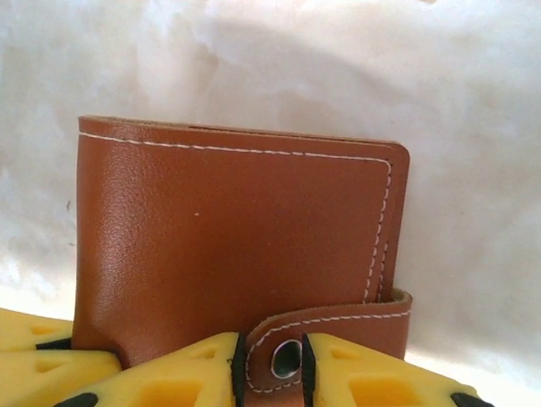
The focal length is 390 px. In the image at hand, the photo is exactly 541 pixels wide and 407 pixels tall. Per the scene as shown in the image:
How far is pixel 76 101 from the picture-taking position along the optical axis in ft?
0.474

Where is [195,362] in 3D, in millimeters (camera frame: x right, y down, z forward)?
(-14, 31, 75)

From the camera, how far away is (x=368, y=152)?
94 mm

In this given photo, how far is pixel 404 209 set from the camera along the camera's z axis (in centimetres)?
11.0

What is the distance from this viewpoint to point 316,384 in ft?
0.234

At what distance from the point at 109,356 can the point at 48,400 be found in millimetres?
15

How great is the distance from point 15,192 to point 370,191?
0.144 m

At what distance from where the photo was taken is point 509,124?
0.100m

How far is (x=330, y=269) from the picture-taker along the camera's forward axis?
0.097m

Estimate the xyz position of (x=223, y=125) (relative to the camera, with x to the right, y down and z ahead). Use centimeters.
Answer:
(-1.5, -2.5, 12.6)

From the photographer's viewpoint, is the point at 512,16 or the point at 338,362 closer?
the point at 338,362

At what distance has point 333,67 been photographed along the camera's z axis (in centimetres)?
11.3

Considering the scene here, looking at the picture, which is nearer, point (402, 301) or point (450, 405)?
point (450, 405)

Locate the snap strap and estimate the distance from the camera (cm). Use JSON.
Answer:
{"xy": [289, 343], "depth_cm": 9.3}

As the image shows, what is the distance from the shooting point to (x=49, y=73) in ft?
0.484

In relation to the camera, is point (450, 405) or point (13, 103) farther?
point (13, 103)

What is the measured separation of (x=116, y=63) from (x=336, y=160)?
9.2 centimetres

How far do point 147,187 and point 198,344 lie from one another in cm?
3.5
